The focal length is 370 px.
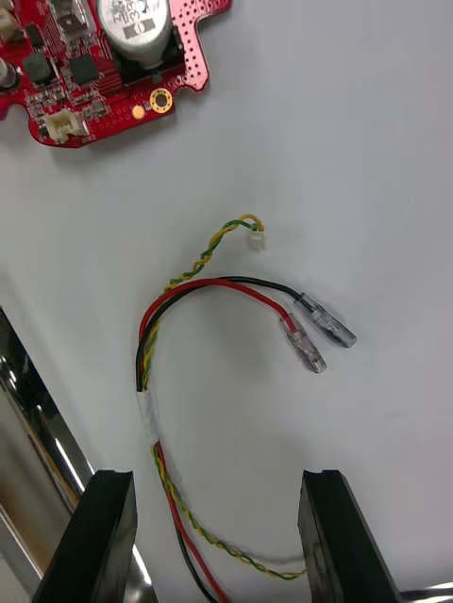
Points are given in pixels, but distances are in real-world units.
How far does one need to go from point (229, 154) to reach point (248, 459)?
11.0cm

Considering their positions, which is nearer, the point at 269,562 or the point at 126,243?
the point at 126,243

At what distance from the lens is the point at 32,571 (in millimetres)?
135

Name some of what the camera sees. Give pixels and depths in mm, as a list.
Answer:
- round red circuit board (103, 65): 96 mm

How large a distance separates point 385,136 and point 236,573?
0.183m

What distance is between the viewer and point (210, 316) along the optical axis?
0.411ft

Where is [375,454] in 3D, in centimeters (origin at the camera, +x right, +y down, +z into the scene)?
(5.8, 5.7, 13.7)

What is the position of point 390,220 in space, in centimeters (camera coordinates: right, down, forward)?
(5.1, -2.4, 11.0)

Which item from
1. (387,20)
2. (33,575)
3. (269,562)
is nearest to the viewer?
(387,20)

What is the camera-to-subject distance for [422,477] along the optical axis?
0.454 feet

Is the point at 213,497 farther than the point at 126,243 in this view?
Yes

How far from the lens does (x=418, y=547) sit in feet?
0.490

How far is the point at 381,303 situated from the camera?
4.65 inches

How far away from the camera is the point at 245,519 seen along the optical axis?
0.154 m

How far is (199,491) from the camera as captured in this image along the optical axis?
0.152m

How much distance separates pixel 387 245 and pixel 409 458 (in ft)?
0.266

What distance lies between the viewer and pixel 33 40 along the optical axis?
9.3 cm

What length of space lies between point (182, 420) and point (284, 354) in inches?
1.85
